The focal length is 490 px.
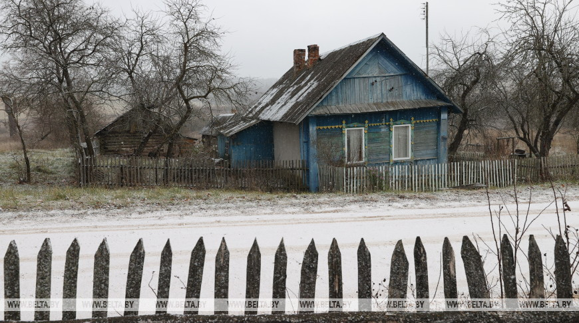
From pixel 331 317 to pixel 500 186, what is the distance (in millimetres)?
16972

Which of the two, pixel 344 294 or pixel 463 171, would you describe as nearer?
pixel 344 294

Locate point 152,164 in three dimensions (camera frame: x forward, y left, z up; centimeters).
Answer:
(1952, 548, -12)

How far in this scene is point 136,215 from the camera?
12.2m

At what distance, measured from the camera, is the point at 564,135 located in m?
45.9

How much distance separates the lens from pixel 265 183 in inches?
751

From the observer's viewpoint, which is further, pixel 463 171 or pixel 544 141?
pixel 544 141

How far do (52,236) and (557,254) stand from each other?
9046 mm

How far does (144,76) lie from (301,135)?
26.8 ft

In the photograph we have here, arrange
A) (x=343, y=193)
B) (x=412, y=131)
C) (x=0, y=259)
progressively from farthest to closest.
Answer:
1. (x=412, y=131)
2. (x=343, y=193)
3. (x=0, y=259)

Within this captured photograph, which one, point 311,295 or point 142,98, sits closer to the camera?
point 311,295

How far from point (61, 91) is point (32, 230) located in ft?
39.8

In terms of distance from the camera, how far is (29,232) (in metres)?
10.1

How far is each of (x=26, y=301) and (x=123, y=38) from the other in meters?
18.8

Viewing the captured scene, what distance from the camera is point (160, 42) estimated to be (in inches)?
893

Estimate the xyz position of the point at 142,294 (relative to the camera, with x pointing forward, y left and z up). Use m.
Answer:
(6.26, 1.88, -1.71)

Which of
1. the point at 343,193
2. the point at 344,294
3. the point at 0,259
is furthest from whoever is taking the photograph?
the point at 343,193

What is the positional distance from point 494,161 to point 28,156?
88.8 feet

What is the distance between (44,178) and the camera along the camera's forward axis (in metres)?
23.8

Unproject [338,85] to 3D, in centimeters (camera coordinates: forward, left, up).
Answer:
(1953, -195, 304)

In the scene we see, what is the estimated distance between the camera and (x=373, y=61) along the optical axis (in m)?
20.1

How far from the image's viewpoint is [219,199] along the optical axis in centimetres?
1447

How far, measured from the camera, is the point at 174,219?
11508mm
